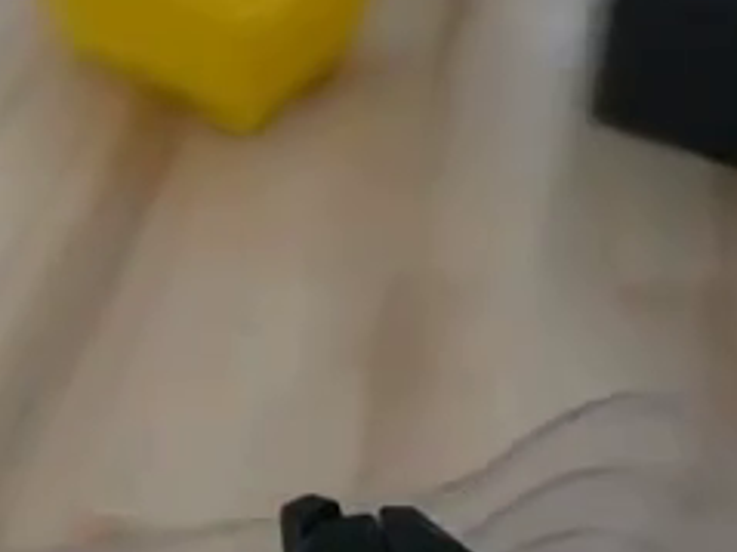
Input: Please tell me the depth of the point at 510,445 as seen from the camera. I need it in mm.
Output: 364 mm
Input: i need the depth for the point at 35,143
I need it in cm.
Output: 48.2 cm
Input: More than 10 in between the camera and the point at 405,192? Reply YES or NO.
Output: YES
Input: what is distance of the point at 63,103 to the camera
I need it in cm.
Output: 50.4 cm
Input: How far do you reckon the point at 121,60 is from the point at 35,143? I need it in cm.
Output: 6.1 cm
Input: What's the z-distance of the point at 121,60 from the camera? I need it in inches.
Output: 19.8 in
